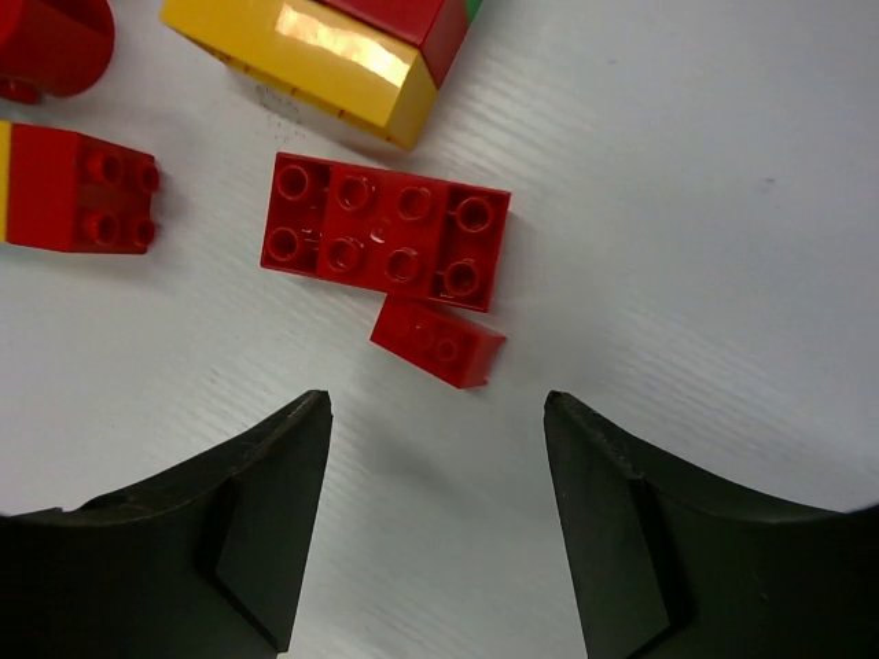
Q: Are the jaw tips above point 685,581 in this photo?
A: yes
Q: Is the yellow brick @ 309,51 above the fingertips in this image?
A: yes
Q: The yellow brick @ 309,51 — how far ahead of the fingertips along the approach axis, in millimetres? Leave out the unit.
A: 48
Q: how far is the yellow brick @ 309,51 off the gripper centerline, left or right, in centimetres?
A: 2.9 to the left
